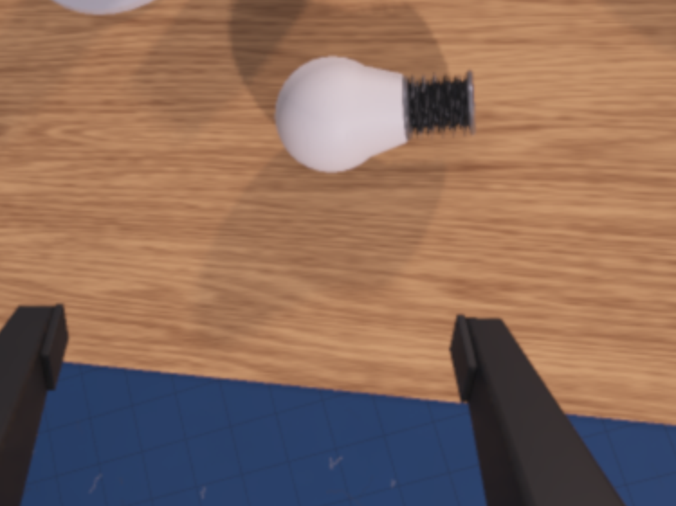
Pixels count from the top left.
<question>Tell me how far into the scene the bulb @ column 365, row 110 sits, measured from the camera. Use millimeters.</question>
<answer>328 mm</answer>
<question>distance camera the spot at pixel column 146, row 13
Use millimeters.</question>
<answer>398 mm</answer>
<question>How far does the spot at pixel column 617, row 90 lie from the point of view of this shot? Use millimeters.</question>
<answer>355 mm</answer>
<question>Compute the depth of the spot at pixel column 451, row 15 in camera coordinates. Use millimeters.</question>
<answer>374 mm</answer>
<question>Camera-wise, the spot at pixel column 222, row 6 or the spot at pixel column 401, row 418, which is closer?</question>
<answer>The spot at pixel column 401, row 418</answer>
<question>From the camera, how far is the spot at pixel column 554, row 368? Use millimeters.</question>
<answer>332 mm</answer>
